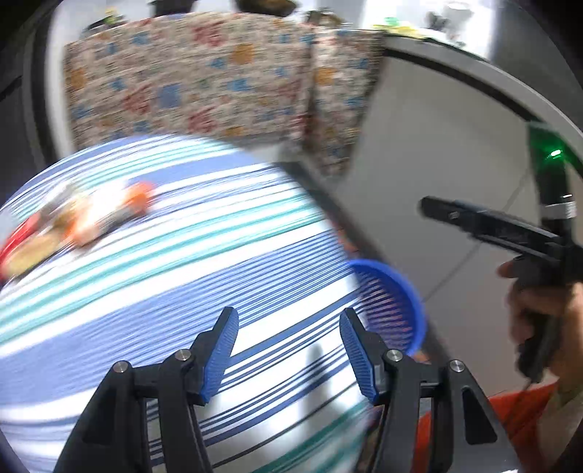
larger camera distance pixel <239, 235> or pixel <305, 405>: pixel <239, 235>
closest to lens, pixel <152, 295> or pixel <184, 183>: pixel <152, 295>
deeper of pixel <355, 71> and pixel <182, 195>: pixel <355, 71>
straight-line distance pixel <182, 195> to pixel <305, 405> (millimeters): 226
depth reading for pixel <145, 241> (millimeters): 169
